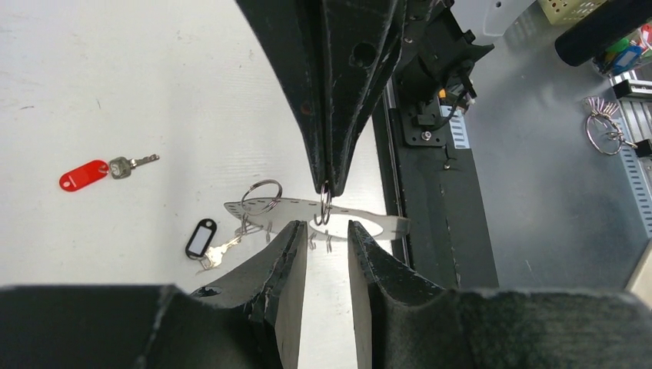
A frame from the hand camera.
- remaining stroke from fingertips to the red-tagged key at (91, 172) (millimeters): 163
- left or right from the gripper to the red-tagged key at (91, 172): left
